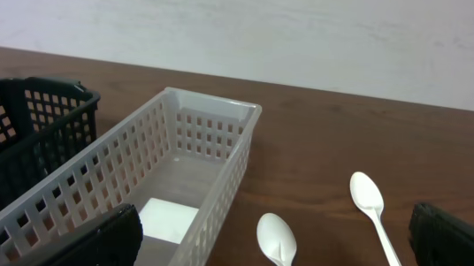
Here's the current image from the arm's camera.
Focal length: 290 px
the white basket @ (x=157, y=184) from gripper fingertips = 11 inches
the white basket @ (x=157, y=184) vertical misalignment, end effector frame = down by 5 inches
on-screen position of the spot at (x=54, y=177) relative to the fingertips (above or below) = above
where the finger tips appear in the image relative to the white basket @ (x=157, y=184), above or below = below
